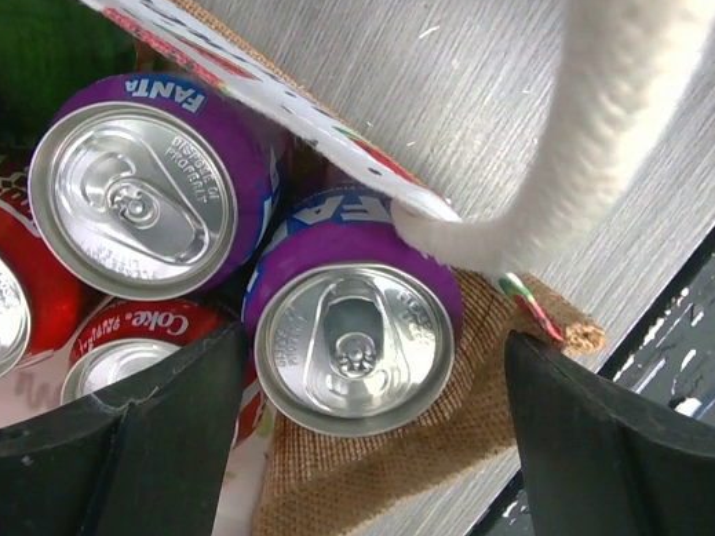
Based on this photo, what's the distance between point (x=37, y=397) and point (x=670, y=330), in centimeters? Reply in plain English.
The straight-line distance between point (x=37, y=397) and point (x=670, y=330) is 30.9cm.

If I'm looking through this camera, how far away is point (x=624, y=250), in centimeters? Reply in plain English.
Point (x=624, y=250) sits 27.3cm from the camera.

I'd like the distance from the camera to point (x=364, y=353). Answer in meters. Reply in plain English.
In camera coordinates, point (x=364, y=353) has a depth of 0.141m.

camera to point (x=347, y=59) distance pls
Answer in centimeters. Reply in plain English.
In camera coordinates, point (x=347, y=59) has a depth of 24.0cm.

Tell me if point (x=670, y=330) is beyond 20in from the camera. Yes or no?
No.

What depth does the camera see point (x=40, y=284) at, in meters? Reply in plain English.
Point (x=40, y=284) appears at a camera distance of 0.157m.

